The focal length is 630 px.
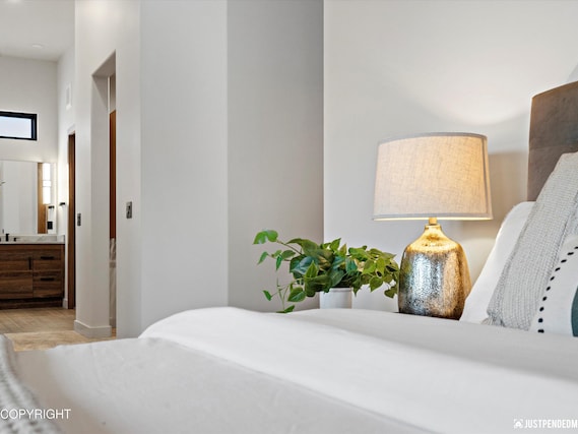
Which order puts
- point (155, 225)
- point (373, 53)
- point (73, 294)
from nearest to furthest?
point (373, 53)
point (155, 225)
point (73, 294)

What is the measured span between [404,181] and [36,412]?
150 centimetres

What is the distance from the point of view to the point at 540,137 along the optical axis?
1875mm

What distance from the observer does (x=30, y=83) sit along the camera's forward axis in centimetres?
766

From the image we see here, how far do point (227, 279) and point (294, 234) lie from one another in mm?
520

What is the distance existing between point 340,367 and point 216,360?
0.29 metres

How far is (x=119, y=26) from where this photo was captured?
4.02 meters

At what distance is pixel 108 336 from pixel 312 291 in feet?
10.2

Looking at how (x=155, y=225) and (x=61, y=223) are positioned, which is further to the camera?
(x=61, y=223)

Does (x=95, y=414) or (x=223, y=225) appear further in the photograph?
(x=223, y=225)

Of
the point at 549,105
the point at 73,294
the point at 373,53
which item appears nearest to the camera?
the point at 549,105

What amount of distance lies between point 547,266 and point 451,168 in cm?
63

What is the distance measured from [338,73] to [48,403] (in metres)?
2.38

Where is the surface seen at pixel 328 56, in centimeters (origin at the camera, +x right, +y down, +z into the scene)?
(19, -77, 305)

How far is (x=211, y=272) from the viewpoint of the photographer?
365cm

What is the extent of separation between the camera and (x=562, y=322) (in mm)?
1177

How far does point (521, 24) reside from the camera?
2.07m

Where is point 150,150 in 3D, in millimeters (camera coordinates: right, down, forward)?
(-784, -375, 3582)

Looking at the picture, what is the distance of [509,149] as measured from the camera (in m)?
2.12

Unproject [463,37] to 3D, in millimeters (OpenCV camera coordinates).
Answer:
(633, -652, 2298)

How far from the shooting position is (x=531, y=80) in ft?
6.68

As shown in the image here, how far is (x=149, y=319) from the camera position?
353cm

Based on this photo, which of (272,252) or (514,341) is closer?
(514,341)
